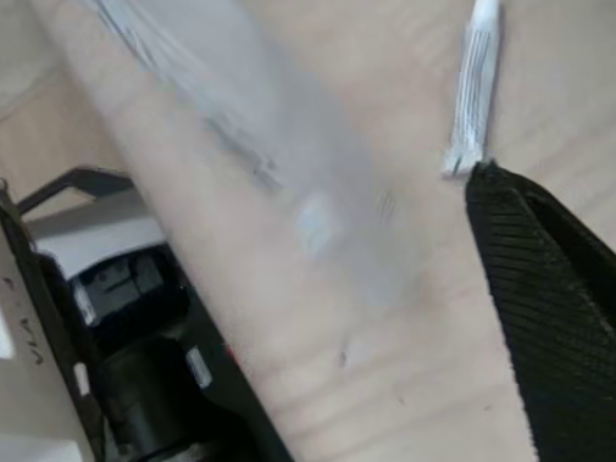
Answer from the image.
Prompt: Please give distance of pixel <395, 160> from pixel <450, 93>.
Options: 35 millimeters | 49 millimeters | 24 millimeters | 17 millimeters
Response: 35 millimeters

Prompt: Please give distance of pixel <406, 377> from pixel <127, 276>.
Options: 1231 millimeters | 716 millimeters | 2116 millimeters | 417 millimeters
Response: 716 millimeters

Prompt: Please give distance of pixel <336, 254> from pixel <153, 295>.
Options: 1049 millimeters | 704 millimeters | 317 millimeters | 472 millimeters
Response: 704 millimeters

Prompt: Hey, which is nearer the camera, pixel <127, 276> or pixel <395, 160>?
Options: pixel <395, 160> | pixel <127, 276>
Response: pixel <395, 160>

